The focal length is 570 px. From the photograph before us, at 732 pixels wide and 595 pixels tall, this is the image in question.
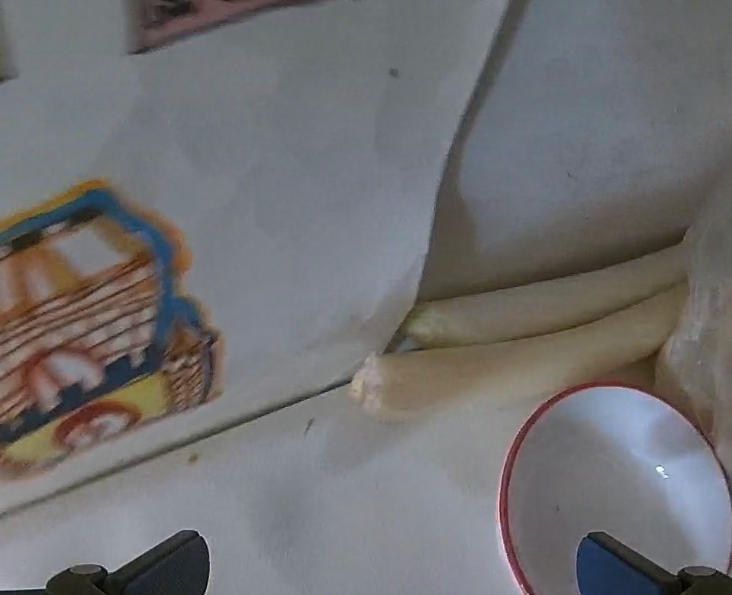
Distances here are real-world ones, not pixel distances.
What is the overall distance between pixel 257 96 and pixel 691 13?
0.107m

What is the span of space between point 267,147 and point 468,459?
0.136 meters

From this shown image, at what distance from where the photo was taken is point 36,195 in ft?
0.270

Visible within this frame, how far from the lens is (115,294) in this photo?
0.113 m

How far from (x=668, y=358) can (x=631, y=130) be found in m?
0.081

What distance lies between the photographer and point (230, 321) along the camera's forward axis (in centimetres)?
14.2

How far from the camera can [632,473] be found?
190mm

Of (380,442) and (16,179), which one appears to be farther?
(380,442)

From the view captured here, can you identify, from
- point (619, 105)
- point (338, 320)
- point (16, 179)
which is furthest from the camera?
point (338, 320)

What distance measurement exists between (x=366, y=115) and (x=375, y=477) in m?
0.125

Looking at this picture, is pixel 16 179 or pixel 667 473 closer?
pixel 16 179

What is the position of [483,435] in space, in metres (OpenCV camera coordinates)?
(0.043, 0.050, 0.198)

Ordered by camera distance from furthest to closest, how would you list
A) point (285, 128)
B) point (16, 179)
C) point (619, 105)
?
point (619, 105)
point (285, 128)
point (16, 179)

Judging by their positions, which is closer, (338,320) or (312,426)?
(338,320)

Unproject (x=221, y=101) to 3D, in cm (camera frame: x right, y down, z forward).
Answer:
(-2.4, -3.3, 8.8)

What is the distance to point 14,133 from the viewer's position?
2.77 inches

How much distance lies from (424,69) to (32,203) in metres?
0.074

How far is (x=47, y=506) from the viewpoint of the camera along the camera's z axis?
164 millimetres

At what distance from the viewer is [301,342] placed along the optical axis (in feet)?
0.538

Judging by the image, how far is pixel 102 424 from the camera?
147mm

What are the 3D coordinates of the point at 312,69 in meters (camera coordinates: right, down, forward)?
(-0.009, -0.039, 0.091)

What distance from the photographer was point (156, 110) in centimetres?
8.2

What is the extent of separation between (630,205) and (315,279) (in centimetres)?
12.0
